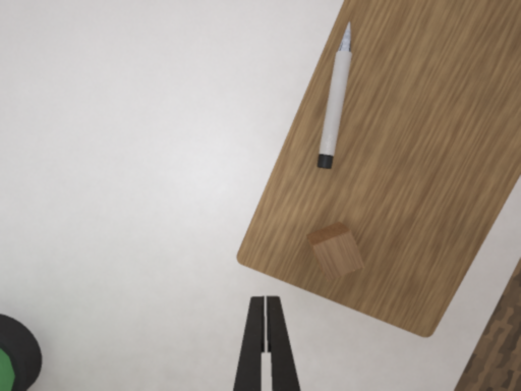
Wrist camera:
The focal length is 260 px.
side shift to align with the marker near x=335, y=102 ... 6 cm right
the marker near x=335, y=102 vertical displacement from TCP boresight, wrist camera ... 12 cm up
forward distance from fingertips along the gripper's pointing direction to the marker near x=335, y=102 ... 8 cm
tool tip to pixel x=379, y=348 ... 18 cm
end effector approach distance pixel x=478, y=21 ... 9 cm
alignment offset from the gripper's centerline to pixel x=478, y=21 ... 17 cm right; 19 cm up
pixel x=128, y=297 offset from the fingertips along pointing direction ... 9 cm
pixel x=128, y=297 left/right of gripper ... Left
